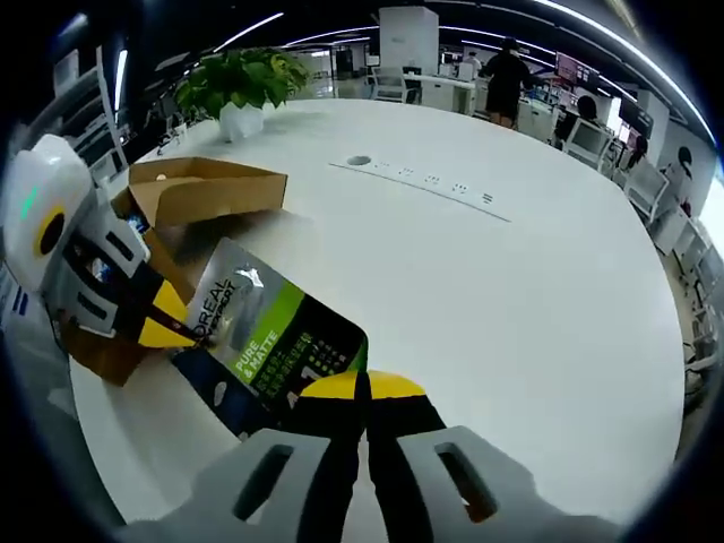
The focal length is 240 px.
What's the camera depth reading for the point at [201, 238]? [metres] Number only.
0.262
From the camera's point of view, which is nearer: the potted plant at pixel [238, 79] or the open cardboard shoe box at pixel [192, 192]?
open cardboard shoe box
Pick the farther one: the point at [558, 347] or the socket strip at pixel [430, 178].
socket strip at pixel [430, 178]
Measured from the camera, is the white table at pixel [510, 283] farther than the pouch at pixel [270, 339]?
Yes
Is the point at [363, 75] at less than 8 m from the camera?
Yes
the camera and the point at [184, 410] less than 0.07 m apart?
No
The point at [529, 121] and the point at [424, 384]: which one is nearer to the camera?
point at [424, 384]
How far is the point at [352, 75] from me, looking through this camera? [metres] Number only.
4.215
